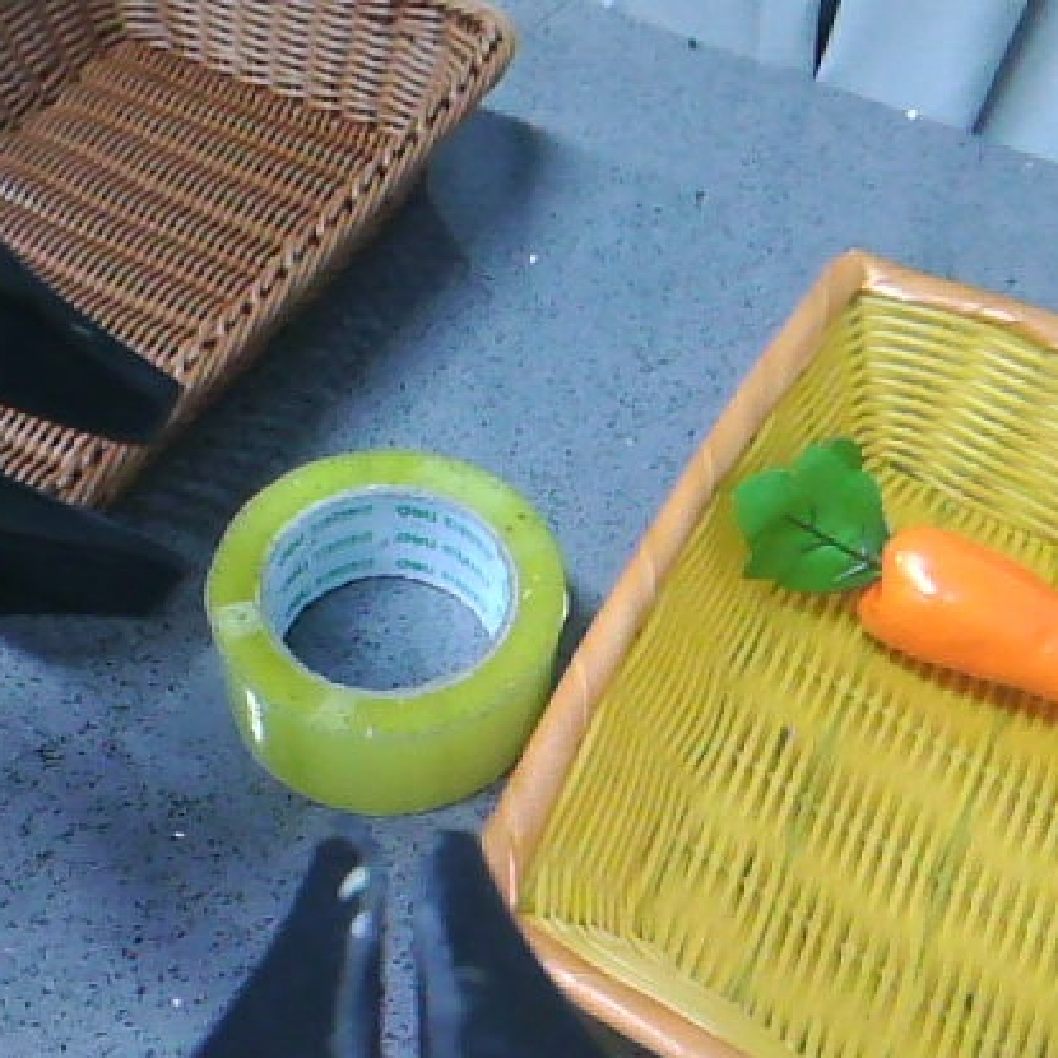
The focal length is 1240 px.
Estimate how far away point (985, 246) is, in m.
0.536
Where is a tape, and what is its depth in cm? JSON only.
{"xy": [373, 740], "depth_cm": 35.3}
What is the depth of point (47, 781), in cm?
39.6
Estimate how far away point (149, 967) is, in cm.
36.1
